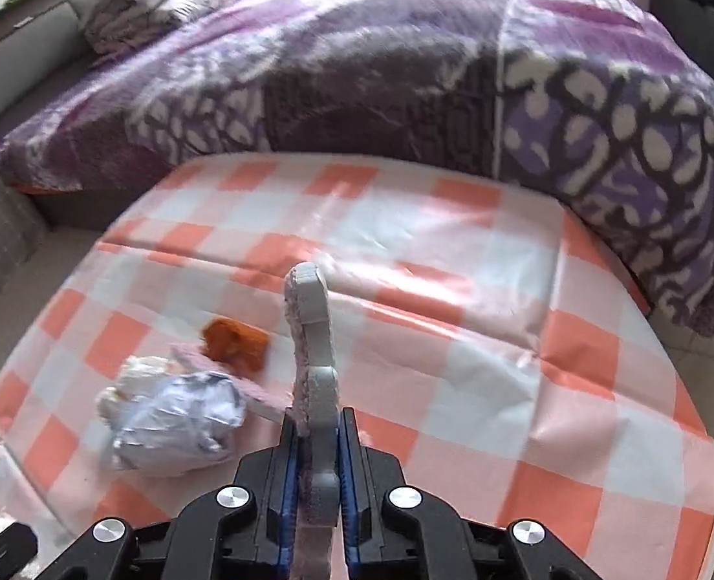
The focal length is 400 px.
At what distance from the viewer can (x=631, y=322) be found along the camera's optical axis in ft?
0.776

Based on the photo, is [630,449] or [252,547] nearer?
[252,547]

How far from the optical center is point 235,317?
0.917 feet

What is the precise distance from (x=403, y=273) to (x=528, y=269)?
9.0 centimetres

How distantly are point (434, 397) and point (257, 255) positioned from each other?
174 mm

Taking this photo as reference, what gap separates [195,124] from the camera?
1.577 feet

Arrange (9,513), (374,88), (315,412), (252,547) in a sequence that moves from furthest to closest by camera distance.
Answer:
(374,88), (9,513), (315,412), (252,547)

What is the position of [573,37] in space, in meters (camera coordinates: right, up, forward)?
(0.251, 0.290, 0.335)

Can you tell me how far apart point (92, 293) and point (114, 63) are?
1345 mm

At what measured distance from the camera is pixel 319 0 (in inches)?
28.54

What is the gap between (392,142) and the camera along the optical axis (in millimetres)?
385

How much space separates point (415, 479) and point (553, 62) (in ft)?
1.186

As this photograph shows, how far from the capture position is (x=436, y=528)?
6.2cm

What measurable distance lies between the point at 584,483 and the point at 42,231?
59.54 inches

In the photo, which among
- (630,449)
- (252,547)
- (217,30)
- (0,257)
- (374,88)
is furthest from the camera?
(0,257)

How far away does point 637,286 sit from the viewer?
1.153 feet

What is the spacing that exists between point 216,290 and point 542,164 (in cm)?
30.5

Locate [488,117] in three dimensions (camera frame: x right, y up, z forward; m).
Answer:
(0.123, 0.161, 0.332)

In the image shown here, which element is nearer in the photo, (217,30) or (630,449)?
(630,449)

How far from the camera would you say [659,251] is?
0.302 metres

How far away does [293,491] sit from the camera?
7.6cm

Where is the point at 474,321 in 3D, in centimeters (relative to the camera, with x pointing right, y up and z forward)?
(7.3, -1.8, 23.9)
